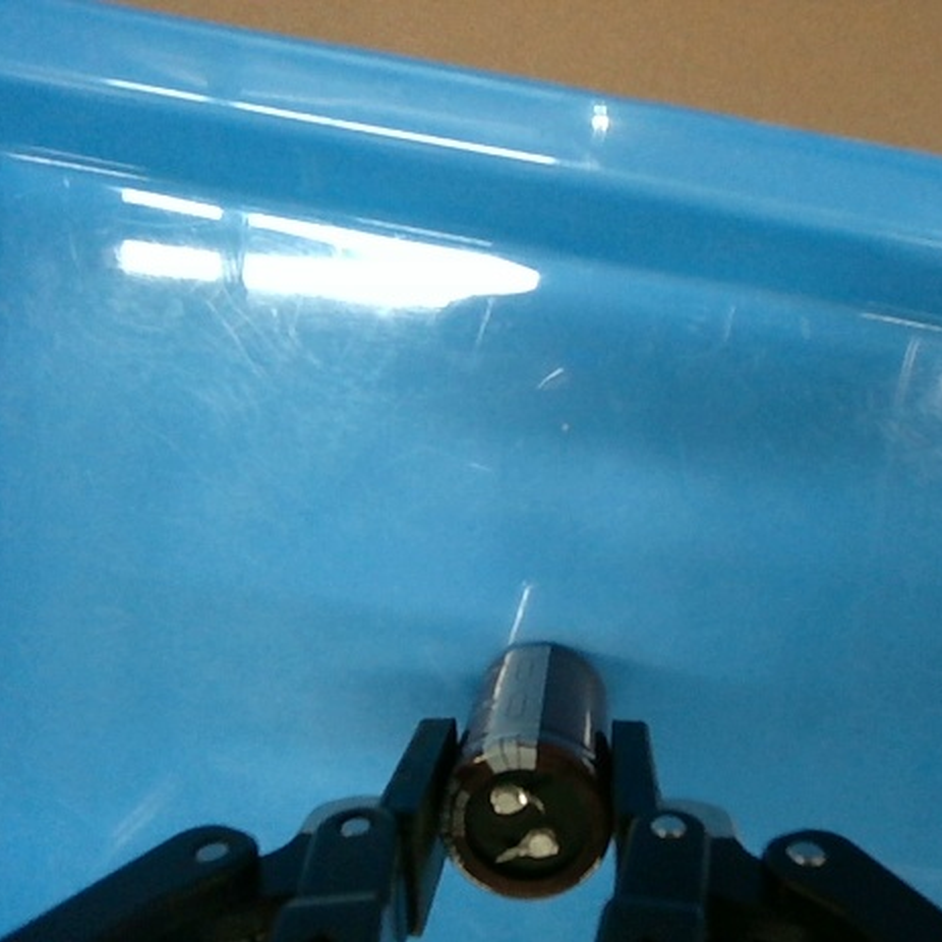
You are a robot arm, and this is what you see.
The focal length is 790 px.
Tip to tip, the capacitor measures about 0.05 metres.
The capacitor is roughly 0.03 metres across.
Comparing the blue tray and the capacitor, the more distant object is the blue tray.
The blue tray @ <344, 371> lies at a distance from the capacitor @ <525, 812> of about 0.09 metres.
